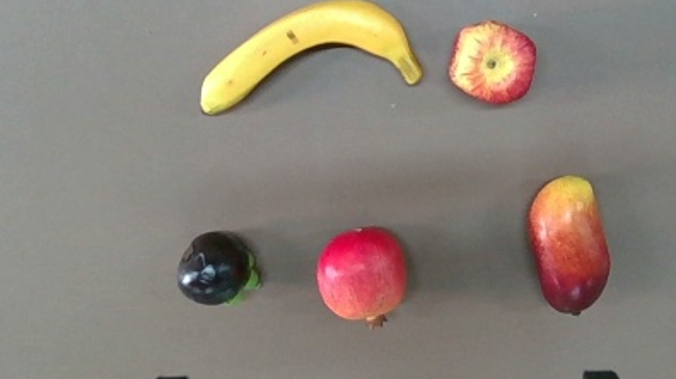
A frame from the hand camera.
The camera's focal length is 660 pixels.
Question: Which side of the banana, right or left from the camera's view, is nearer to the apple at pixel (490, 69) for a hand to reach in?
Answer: right

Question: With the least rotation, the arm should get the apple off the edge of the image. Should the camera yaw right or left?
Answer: left

